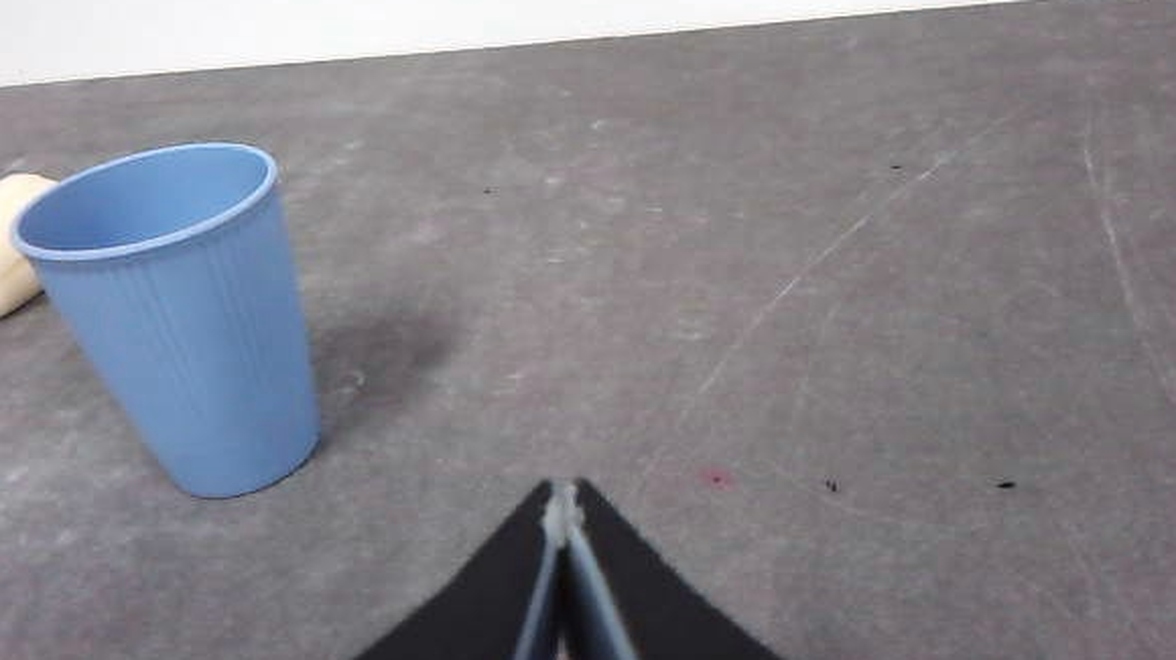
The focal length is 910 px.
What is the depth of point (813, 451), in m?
0.307
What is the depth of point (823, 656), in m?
0.242
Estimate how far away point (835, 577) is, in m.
0.263
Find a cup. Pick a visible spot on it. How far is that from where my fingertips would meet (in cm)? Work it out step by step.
Where the fingertips would meet: at (563, 502), depth ≈ 13.4 cm
Cup: at (173, 315), depth ≈ 25.1 cm
Ahead = object depth − fingertip depth = 25.1 − 13.4 = 11.7 cm
Right of the fingertips ≈ -10.7 cm
Down from the fingertips ≈ -2.9 cm
Straight-line distance = √(ahead² + right² + down²) = √(11.7² + (-10.7)² + (-2.9)²) = 16.1 cm
